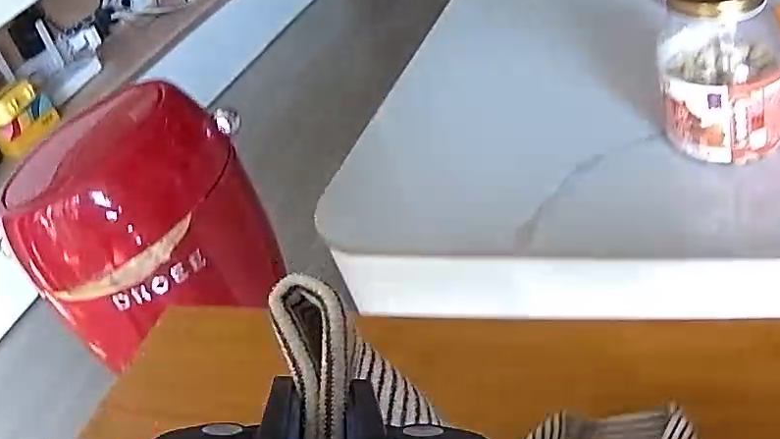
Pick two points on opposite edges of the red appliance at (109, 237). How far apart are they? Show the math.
True size ~ 23.6 cm
Edges: (31, 277), (243, 171)
Apparent size = sqrt((243 - 31)**2 + (277 - 171)**2) = 237 px
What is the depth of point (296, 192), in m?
1.571
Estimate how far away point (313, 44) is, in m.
2.210
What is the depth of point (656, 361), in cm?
29.9
